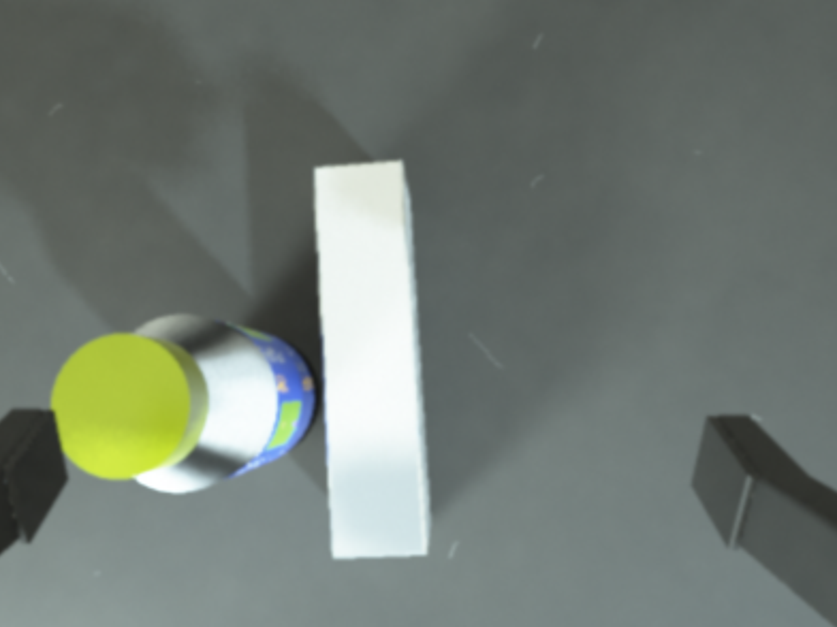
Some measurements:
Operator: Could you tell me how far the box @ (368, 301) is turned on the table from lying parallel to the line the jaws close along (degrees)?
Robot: roughly 86°
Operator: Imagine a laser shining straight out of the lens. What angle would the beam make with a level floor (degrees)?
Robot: roughly 84°
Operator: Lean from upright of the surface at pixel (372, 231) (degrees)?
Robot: roughly 90°
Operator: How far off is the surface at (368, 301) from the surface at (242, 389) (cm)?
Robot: roughly 5 cm
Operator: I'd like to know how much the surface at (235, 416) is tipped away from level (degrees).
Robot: roughly 68°
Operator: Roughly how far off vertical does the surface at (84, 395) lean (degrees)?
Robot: roughly 90°
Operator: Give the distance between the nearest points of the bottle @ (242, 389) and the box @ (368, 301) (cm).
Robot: roughly 1 cm
